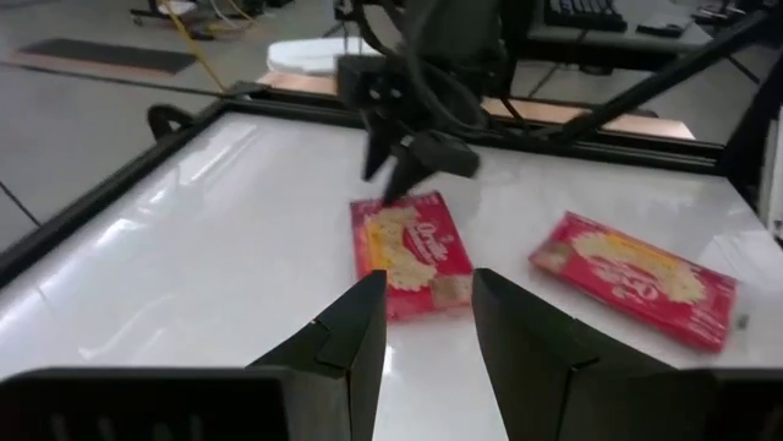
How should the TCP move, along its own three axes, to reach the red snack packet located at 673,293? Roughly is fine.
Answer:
0.23 m to the right, 0.12 m down and 0.21 m forward.
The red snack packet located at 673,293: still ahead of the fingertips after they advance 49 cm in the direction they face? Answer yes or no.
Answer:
No.
